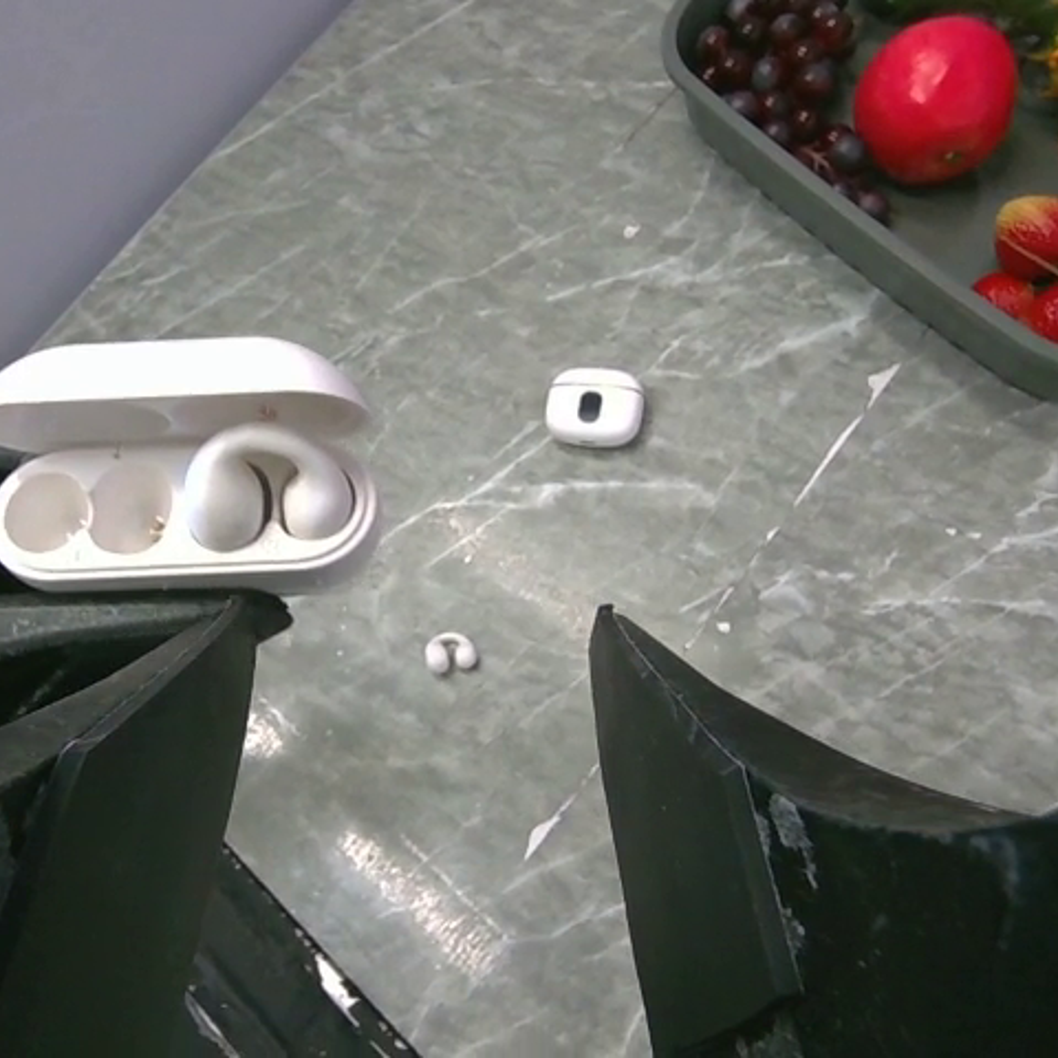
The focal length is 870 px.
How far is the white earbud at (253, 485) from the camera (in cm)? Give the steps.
Real span ~ 2.5 cm
Opposite edges: (187, 495), (342, 473)
Span in the image = sqrt((342 - 187)**2 + (495 - 473)**2) = 157 px
Distance from the camera = focal length * real span / span in the image = 870 * 2.5 / 157 = 13.9 cm
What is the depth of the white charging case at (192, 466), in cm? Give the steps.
Real span ~ 5.9 cm
Opposite edges: (20, 466), (362, 466)
Span in the image = 362 - 20 = 342 px
Distance from the camera = focal length * real span / span in the image = 870 * 5.9 / 342 = 15.0 cm
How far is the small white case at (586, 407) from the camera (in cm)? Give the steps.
Real span ~ 5.2 cm
Opposite edges: (547, 407), (642, 407)
Span in the image = 642 - 547 = 95 px
Distance from the camera = focal length * real span / span in the image = 870 * 5.2 / 95 = 47.6 cm
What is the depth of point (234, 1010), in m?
0.435
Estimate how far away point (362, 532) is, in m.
0.146
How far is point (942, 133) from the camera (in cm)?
44.7
